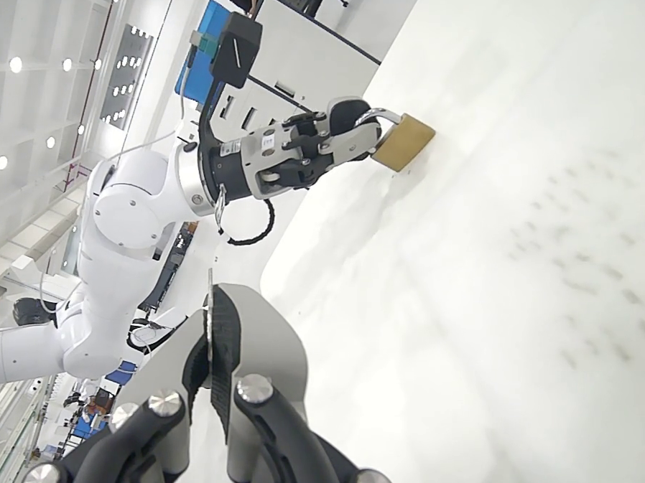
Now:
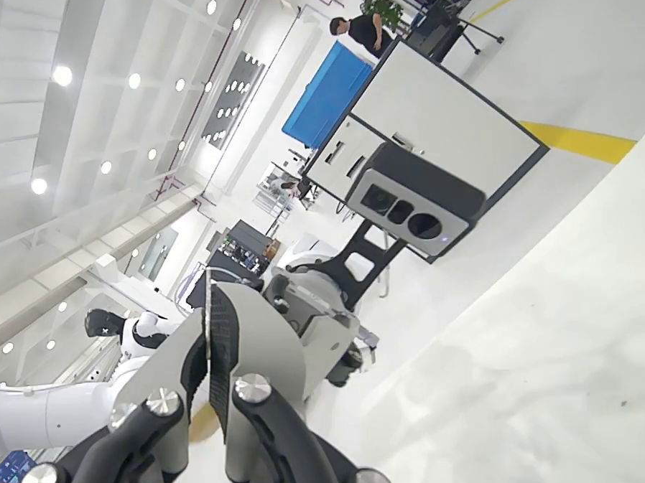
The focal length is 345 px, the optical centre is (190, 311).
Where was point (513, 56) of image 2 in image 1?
[375, 4]
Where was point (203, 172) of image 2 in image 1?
[109, 155]
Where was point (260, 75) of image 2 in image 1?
[150, 48]
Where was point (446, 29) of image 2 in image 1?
out of view
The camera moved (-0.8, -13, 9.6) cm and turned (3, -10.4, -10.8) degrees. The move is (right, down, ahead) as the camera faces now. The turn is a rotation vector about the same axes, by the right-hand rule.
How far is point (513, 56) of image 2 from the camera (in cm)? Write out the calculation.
Same point in image 1: (375, 4)
Lens distortion: too large to triangulate
Depth ≈ 236.9 cm
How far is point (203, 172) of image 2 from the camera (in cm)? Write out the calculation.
Same point in image 1: (109, 155)
Lens distortion: small
Without the rotation = (109, 155) rotated by (-3, 10.4, 10.8) degrees = (201, 173)
Shift in x = 201 - 203 = -2 px, too small to triangulate
Depth ≈ 619.8 cm
